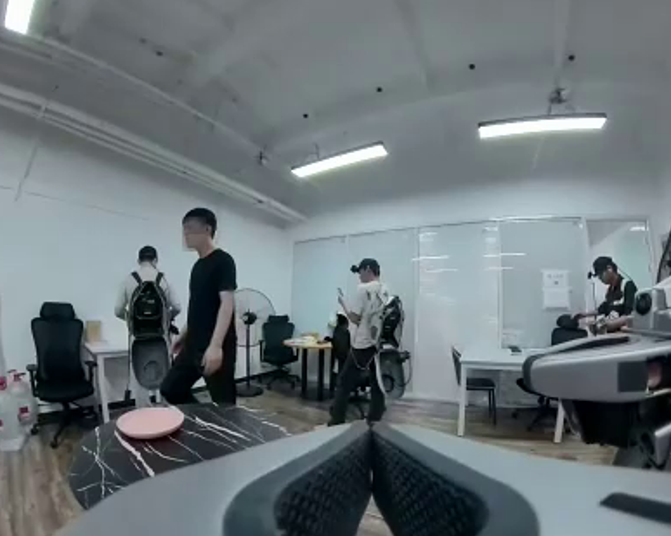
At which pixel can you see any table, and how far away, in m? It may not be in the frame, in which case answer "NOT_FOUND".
(210, 439), 0.75 meters
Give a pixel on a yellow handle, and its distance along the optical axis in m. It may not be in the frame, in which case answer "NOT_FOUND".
NOT_FOUND
